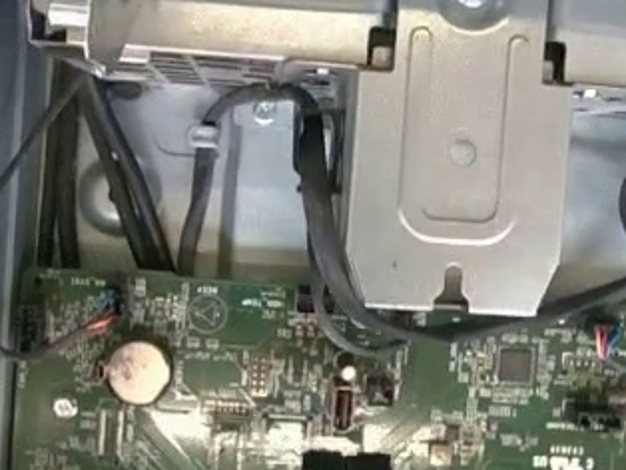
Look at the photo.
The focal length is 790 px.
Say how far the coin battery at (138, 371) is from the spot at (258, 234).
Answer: The distance is about 60 mm.
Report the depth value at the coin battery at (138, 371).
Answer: I'd estimate 253 mm.
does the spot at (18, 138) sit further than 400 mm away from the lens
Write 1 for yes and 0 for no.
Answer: 0
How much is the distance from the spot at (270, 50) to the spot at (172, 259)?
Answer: It's about 115 mm.
